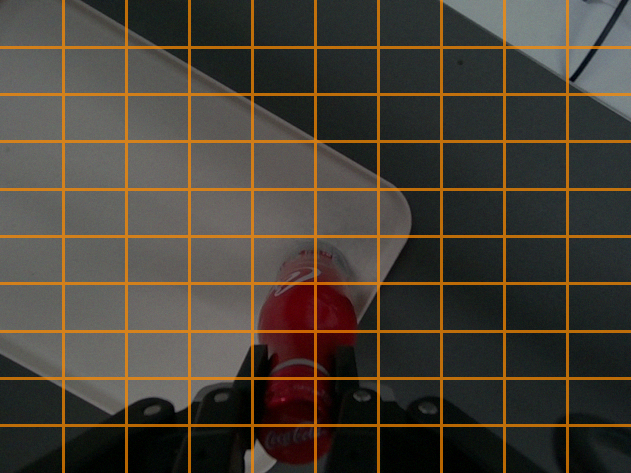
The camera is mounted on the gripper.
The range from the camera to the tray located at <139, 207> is 304mm.
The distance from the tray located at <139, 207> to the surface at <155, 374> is 137mm.
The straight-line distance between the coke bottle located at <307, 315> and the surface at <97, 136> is 249mm.
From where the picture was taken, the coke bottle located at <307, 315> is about 165mm away.
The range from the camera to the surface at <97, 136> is 302mm.
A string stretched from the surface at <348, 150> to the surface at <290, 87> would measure 69mm.
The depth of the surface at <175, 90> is 303mm.
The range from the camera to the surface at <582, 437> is 314mm.
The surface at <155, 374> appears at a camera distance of 307mm.
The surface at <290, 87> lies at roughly 306mm from the camera.
